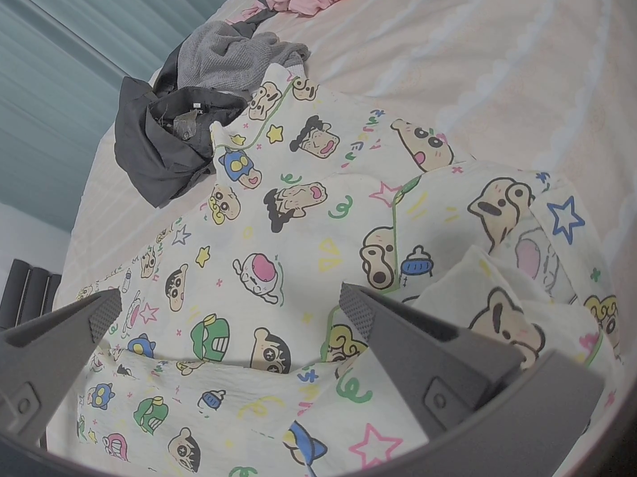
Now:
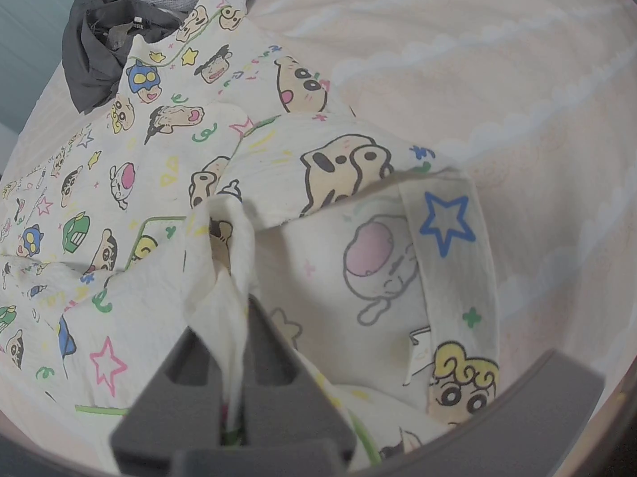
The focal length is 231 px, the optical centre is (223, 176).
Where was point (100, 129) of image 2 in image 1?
[196, 223]
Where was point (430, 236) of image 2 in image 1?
[560, 234]
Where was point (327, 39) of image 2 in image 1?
[413, 91]
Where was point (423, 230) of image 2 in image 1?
[555, 231]
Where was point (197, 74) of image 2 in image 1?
[296, 150]
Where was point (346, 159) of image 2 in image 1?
[505, 201]
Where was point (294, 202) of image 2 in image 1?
[482, 248]
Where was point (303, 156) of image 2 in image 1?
[469, 208]
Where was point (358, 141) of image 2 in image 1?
[504, 183]
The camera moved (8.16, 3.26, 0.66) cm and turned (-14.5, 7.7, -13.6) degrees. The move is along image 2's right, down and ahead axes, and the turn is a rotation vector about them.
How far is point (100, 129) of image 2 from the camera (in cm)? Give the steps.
In image 1: (196, 223)
Lens distortion: too large to triangulate
Estimated depth ≈ 27.1 cm
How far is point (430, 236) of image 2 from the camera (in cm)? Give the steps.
In image 1: (560, 234)
Lens distortion: too large to triangulate
Estimated depth ≈ 7.9 cm
